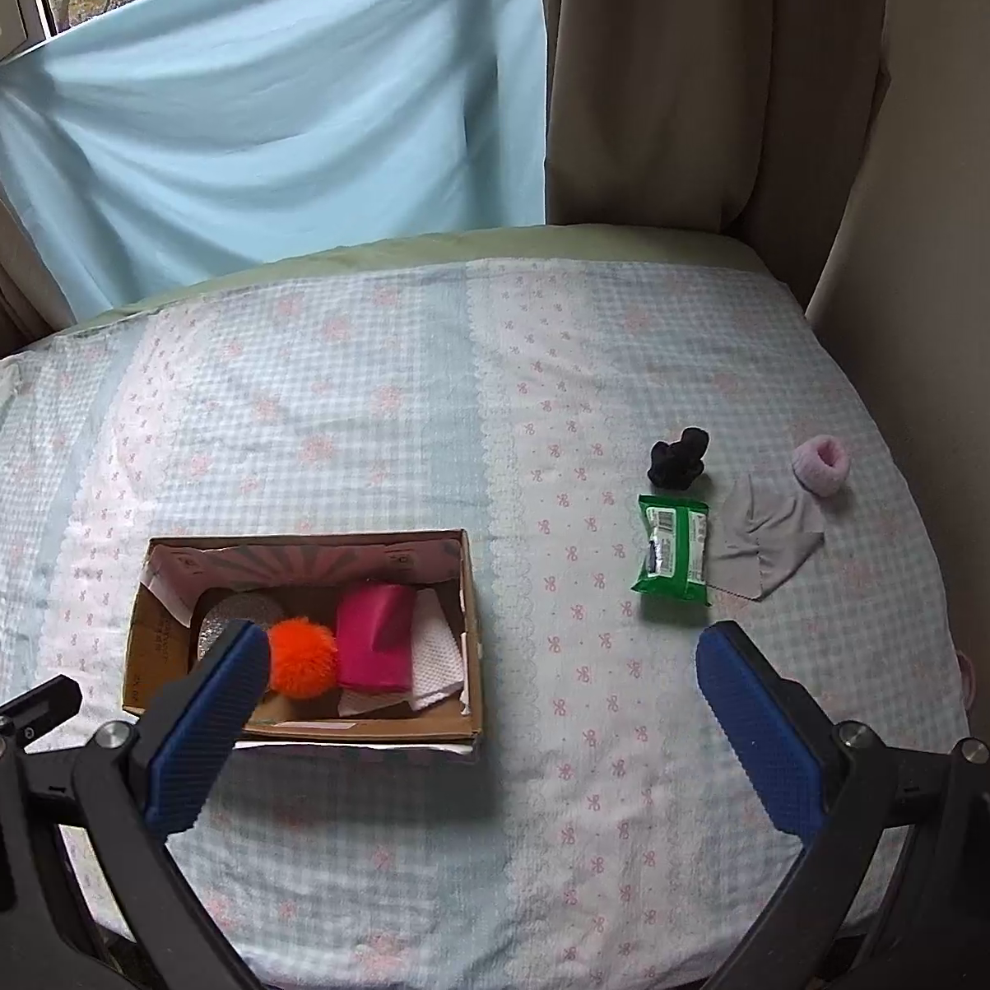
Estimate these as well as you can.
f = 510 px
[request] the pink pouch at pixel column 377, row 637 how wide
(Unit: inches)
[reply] 2.6 inches
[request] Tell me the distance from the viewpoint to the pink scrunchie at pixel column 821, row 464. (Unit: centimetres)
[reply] 44.0 centimetres
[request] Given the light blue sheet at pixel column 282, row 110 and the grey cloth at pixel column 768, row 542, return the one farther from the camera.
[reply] The light blue sheet
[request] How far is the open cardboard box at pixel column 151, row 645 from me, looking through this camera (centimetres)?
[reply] 38.1 centimetres
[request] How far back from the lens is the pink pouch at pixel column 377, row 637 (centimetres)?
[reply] 39.2 centimetres
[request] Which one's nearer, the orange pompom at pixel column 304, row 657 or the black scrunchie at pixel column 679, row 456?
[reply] The orange pompom
